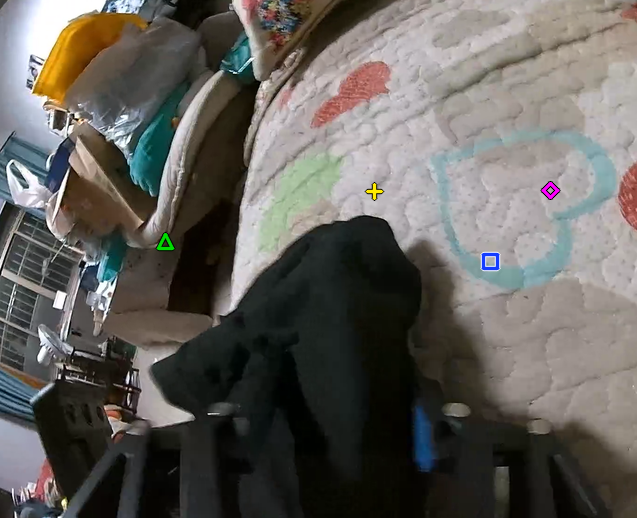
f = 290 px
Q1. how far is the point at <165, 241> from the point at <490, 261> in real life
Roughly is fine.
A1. about 75 cm

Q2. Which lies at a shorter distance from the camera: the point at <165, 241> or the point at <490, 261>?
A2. the point at <490, 261>

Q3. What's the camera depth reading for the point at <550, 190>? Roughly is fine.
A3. about 10 cm

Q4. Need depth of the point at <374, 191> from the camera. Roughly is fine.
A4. about 18 cm

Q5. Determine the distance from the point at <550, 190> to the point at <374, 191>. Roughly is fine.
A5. about 11 cm

